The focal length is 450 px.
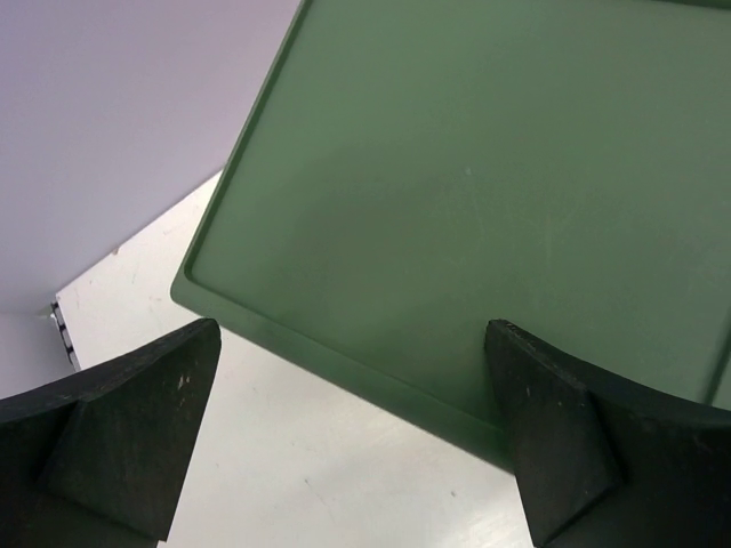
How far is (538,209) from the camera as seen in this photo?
162mm

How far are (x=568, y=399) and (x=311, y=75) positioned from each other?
0.172m

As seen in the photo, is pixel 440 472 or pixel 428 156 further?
pixel 440 472

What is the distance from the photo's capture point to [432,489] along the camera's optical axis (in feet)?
1.164

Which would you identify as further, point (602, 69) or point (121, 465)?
point (602, 69)

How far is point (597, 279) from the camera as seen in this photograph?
153 millimetres

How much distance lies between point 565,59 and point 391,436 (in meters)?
0.299

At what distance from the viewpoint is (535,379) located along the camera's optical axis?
10.6 centimetres

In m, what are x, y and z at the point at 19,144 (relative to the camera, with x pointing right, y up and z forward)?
(-0.254, 0.099, 0.321)

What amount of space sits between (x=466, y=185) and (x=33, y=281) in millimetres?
473

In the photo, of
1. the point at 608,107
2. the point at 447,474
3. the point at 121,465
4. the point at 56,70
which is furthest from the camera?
the point at 447,474

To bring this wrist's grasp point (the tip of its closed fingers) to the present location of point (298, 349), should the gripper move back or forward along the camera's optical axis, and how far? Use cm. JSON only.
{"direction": "forward", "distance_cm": 2.8}

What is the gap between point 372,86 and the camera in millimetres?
189

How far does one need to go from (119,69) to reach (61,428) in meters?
0.319

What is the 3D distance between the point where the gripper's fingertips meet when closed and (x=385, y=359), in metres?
0.026

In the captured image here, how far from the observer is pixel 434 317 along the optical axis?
0.166 m

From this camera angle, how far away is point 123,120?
34.9 cm

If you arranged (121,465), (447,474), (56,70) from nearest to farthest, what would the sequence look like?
(121,465), (56,70), (447,474)

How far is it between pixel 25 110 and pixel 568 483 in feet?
1.258

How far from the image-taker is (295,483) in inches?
15.18

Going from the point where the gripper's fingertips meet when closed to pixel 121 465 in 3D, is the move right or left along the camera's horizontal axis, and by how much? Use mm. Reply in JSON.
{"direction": "left", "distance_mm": 47}

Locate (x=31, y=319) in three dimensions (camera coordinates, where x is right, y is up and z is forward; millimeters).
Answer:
(-371, -43, 485)

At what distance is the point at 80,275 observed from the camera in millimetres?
483

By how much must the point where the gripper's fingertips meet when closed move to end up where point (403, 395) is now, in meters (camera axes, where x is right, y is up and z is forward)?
(0.019, -0.026, 0.014)

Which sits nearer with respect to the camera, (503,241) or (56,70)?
(503,241)

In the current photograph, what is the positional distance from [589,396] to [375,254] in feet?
0.353

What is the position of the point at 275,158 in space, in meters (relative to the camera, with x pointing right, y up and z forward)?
(-0.041, 0.054, 0.195)
